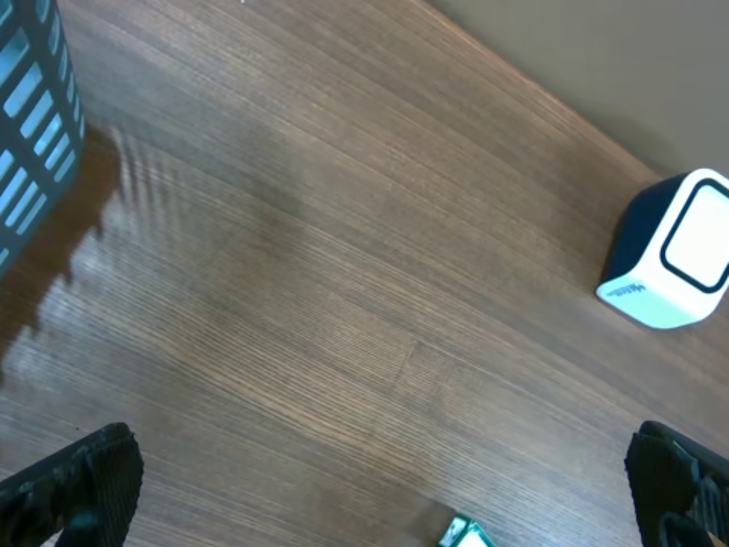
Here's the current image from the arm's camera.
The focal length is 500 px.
Input: From this vantage point, how far off is point 389,160? Use a full sentence.
Output: The z-distance from the camera to point 389,160 is 41.4 cm.
Input: Next, the distance between point 280,208 and the scanner seen at 682,251. Use a full sentence.
Output: The scanner seen at 682,251 lies at a distance from point 280,208 of about 32.9 cm.
Input: Does point 579,298 appear deeper in the image than point 340,313?
Output: Yes.
Input: Tell which is farther away: point 542,81 or the scanner seen at 682,251. Use a full sentence.
Output: Given point 542,81 and the scanner seen at 682,251, the farther one from the lens is point 542,81.
